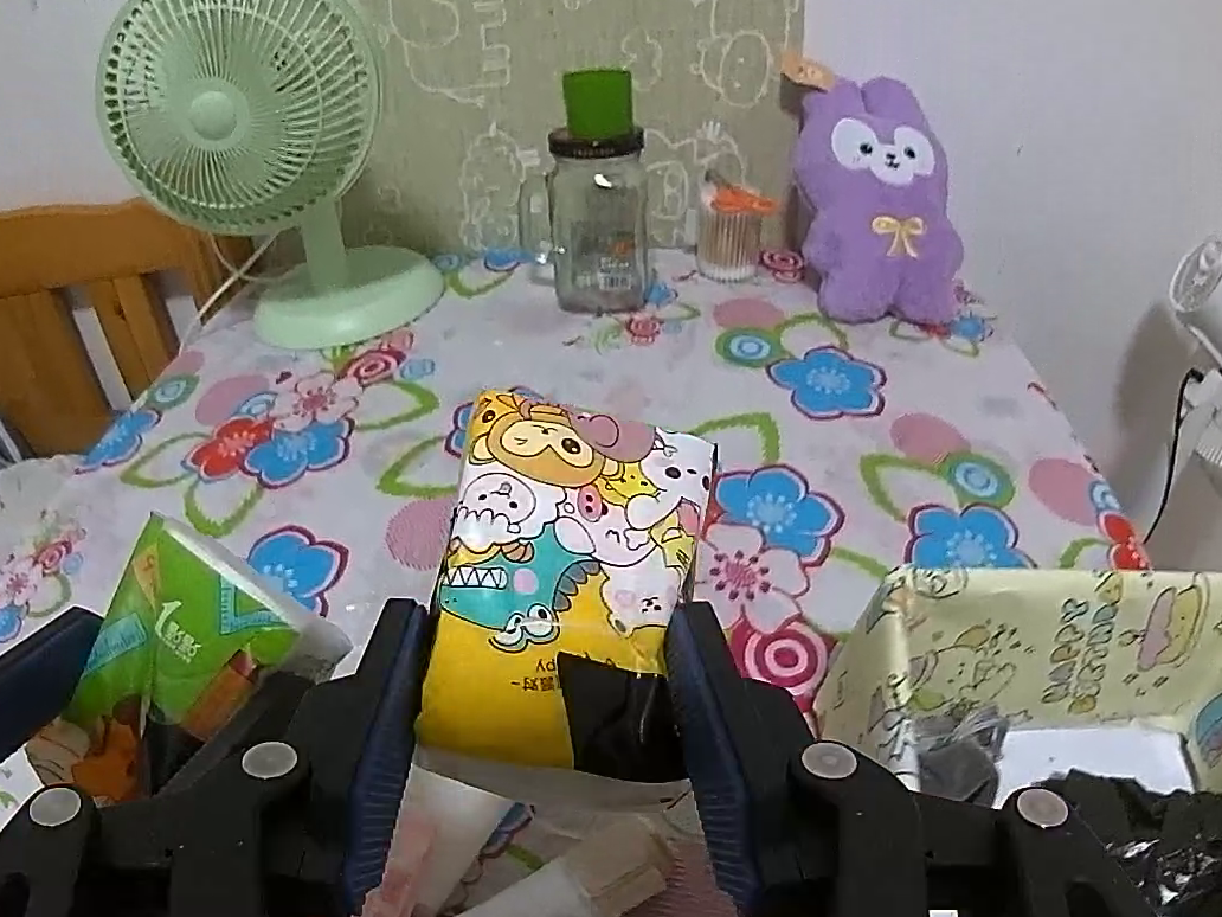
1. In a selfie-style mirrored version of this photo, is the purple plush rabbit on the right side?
No
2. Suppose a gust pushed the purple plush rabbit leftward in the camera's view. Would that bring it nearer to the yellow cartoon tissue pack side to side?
Yes
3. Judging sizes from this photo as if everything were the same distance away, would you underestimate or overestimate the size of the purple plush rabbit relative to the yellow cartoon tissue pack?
Underestimate
